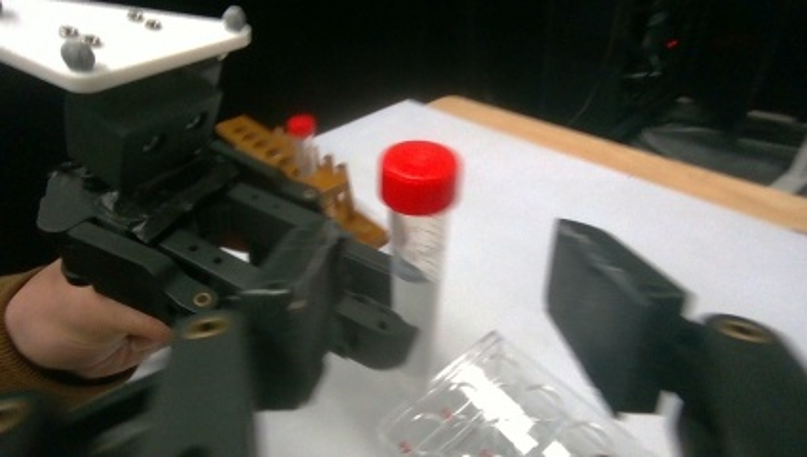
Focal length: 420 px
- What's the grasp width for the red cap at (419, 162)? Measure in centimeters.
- Roughly 1.9 cm.
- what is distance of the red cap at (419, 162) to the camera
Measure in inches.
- About 4.1 in from the camera.
